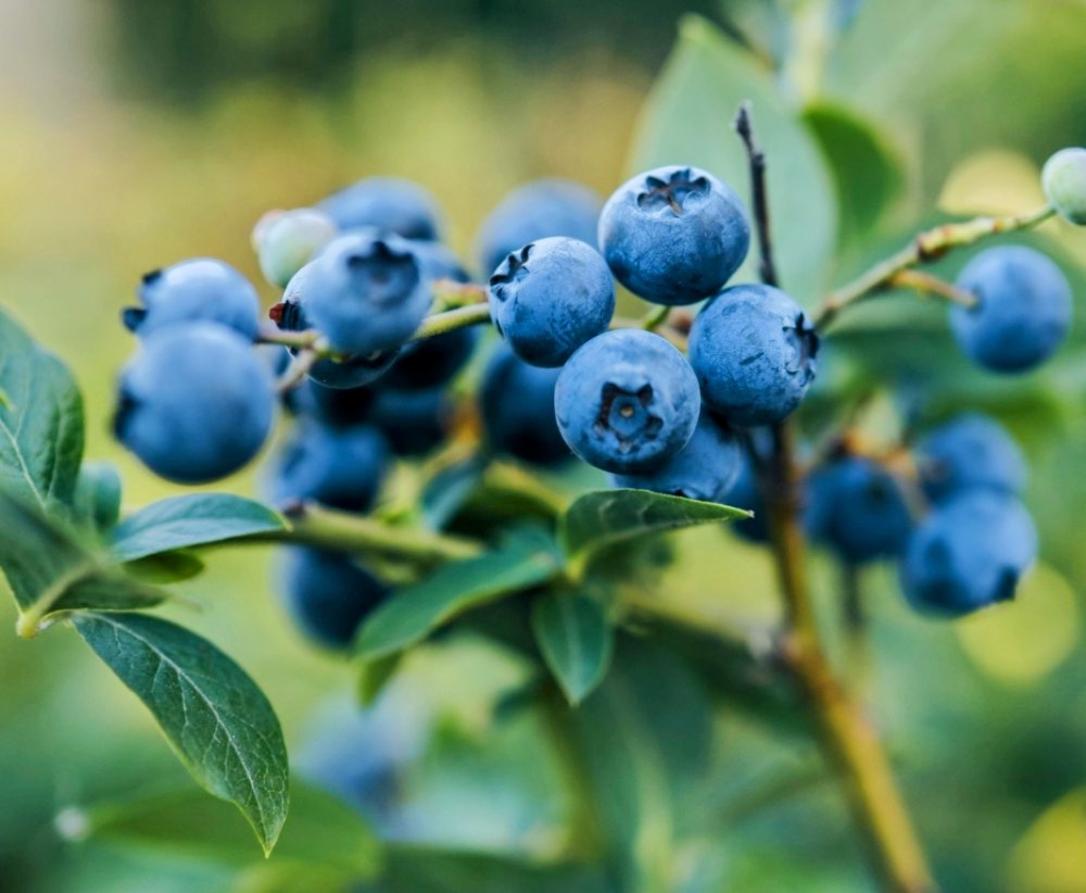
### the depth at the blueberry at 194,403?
I'd say 16.5 centimetres.

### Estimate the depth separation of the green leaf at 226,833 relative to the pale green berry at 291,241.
Looks like 4.9 centimetres.

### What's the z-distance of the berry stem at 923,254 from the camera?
20.0 centimetres from the camera.

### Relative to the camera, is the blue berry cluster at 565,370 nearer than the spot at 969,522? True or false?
true

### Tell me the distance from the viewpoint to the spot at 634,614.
Roughly 22.4 centimetres.

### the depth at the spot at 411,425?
I'd say 23.0 centimetres.

